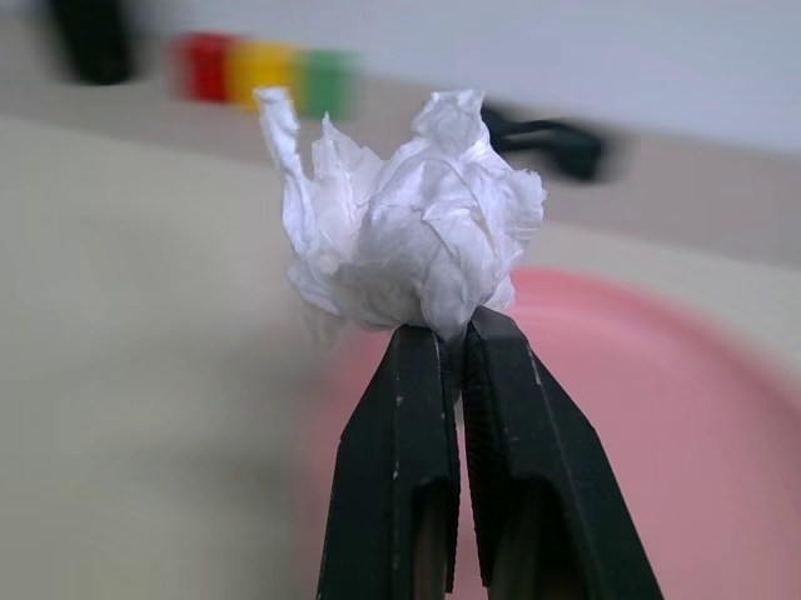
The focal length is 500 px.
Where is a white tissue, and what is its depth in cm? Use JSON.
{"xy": [413, 238], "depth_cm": 8.3}
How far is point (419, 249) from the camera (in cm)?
8.2
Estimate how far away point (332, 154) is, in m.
0.112
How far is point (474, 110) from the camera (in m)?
0.106
